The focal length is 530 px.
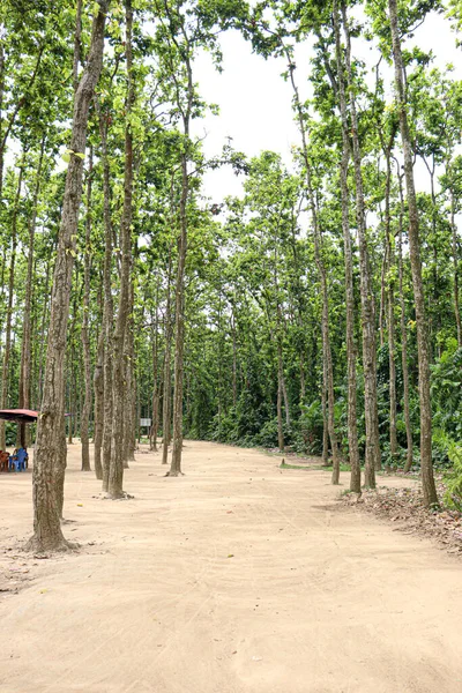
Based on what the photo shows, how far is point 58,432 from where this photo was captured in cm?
673

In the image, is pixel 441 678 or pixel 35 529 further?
pixel 35 529

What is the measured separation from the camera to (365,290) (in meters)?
12.2

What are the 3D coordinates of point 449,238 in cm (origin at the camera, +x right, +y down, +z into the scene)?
(1011, -499, 2439)

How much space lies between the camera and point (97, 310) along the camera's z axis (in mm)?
23094

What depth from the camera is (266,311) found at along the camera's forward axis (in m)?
32.8

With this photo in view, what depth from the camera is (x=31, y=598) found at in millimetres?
4824

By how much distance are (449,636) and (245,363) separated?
3687cm

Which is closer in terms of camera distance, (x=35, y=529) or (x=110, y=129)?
(x=35, y=529)

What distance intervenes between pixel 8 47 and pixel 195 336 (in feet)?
90.3

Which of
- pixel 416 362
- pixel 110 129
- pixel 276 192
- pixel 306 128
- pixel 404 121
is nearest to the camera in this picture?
pixel 404 121

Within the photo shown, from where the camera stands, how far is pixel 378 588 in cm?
521

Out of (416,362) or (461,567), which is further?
(416,362)

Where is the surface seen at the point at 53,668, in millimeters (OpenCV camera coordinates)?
(-1188, 2155, 3539)

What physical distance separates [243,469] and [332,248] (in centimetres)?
1564

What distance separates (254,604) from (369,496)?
745 centimetres

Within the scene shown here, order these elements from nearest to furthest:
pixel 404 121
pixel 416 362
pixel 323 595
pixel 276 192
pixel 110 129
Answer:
1. pixel 323 595
2. pixel 404 121
3. pixel 110 129
4. pixel 416 362
5. pixel 276 192

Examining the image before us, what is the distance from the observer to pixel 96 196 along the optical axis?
18375 mm

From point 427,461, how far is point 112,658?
6.64m

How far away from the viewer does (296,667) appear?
3.56 meters

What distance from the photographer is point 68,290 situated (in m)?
7.02

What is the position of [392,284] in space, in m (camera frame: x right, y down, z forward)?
(5.25, -2.01, 17.20)

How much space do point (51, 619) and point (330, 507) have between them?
7114 mm
